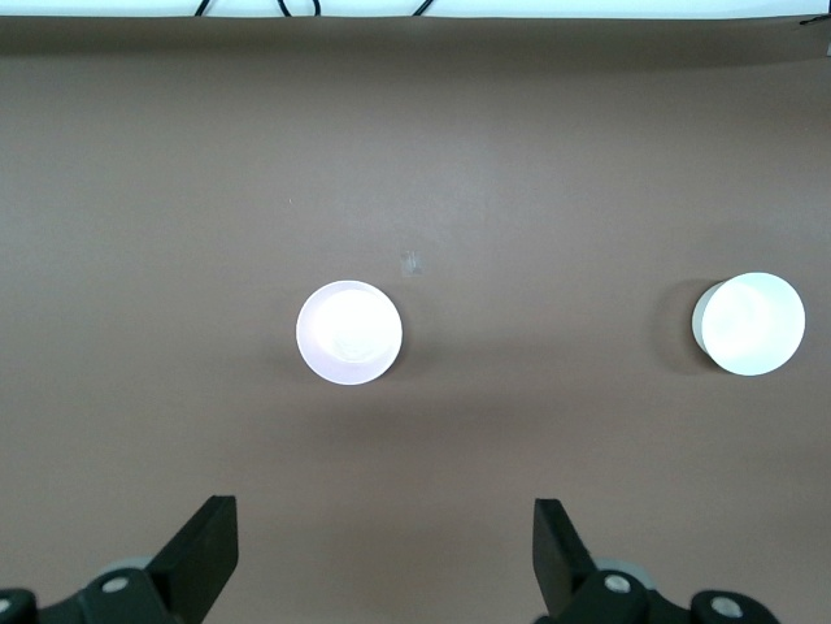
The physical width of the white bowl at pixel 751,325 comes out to 4.8 inches.
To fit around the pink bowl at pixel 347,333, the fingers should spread 4.9 inches.
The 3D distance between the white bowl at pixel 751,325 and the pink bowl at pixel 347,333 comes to 19.1 inches.
